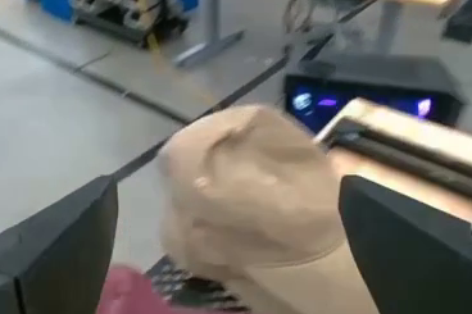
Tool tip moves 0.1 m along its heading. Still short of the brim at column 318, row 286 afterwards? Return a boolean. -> True
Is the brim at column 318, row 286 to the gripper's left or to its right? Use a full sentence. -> For alignment with the brim at column 318, row 286, the direction of travel is right.
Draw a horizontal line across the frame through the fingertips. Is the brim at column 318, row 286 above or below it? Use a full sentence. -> In the frame, the brim at column 318, row 286 is below the fingertips.
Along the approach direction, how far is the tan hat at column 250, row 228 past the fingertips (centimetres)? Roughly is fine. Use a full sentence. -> To be level with the tan hat at column 250, row 228, the gripper must still advance 19 cm.
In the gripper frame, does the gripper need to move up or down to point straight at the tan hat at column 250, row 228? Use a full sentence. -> In the gripper frame, pointing straight at the tan hat at column 250, row 228 requires the gripper to move down.
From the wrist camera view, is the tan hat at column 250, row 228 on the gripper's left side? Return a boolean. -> False
